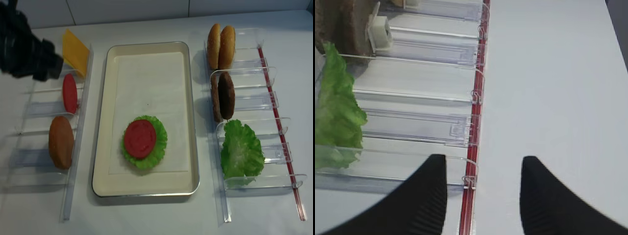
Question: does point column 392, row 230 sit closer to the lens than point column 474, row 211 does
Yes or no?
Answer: yes

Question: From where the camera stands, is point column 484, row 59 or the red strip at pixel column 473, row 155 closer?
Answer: red strip at pixel column 473, row 155

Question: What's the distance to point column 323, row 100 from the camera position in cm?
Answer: 29.1

